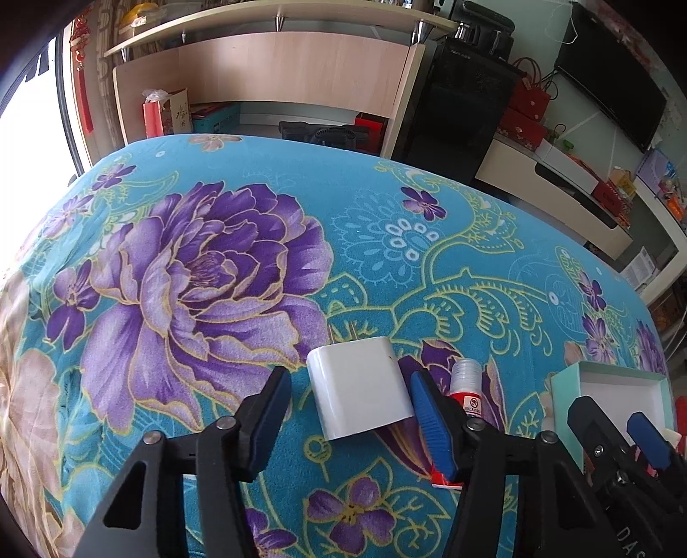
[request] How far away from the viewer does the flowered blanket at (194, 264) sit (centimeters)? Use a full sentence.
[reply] Along the camera's viewing axis, the flowered blanket at (194, 264) is 15.6 centimeters out.
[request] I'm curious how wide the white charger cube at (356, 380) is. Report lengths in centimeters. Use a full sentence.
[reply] A grasp on the white charger cube at (356, 380) requires a jaw opening of about 4.2 centimeters.
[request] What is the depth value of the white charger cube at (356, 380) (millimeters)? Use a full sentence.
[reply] From the lens, the white charger cube at (356, 380) is about 116 millimeters away.
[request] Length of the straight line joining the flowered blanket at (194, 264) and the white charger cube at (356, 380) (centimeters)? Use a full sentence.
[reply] distance from the flowered blanket at (194, 264) to the white charger cube at (356, 380) is roughly 13.1 centimeters
